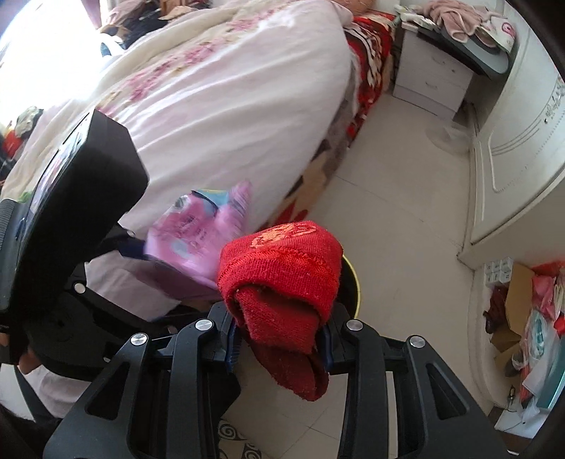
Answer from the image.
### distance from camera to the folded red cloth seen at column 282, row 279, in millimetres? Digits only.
76

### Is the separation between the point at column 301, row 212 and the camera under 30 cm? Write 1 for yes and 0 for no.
0

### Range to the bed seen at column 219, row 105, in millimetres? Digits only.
251

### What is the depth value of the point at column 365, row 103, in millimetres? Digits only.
693

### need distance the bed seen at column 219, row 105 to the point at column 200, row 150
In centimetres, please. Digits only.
7.6

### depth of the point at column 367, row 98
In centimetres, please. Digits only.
68.6

